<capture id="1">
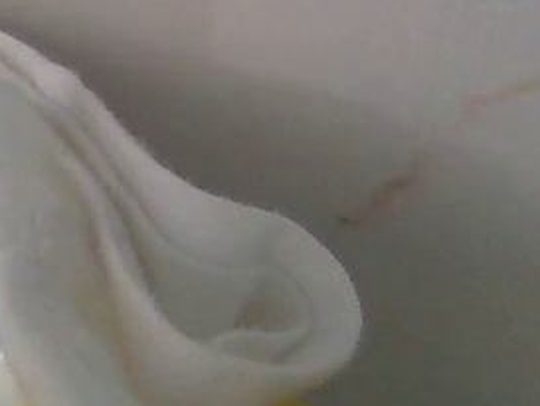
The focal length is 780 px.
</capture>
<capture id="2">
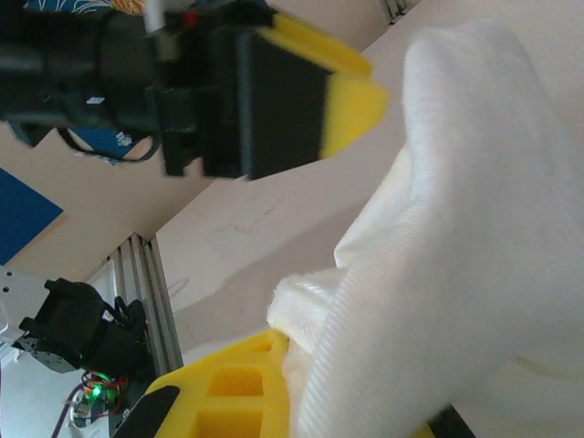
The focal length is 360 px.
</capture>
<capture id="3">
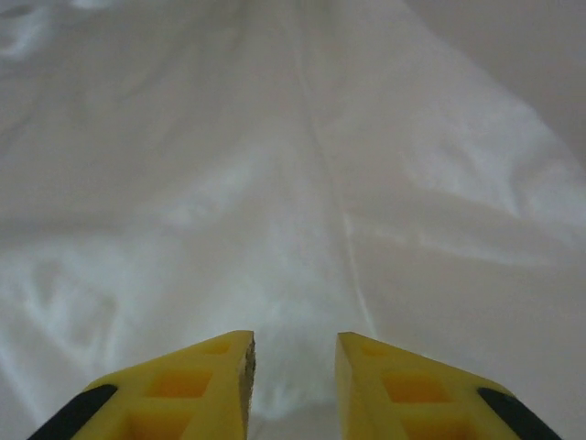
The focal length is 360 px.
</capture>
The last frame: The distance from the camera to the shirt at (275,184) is 159 mm.
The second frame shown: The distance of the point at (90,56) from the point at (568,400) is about 328 mm.
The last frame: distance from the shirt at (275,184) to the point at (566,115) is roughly 128 mm
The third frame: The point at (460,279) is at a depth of 141 mm.
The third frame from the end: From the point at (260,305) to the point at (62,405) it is 30 mm.
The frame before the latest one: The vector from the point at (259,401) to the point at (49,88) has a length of 172 mm.
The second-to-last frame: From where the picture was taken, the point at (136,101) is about 164 mm away.
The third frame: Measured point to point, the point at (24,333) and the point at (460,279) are 186 mm apart.
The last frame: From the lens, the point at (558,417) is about 127 mm away.
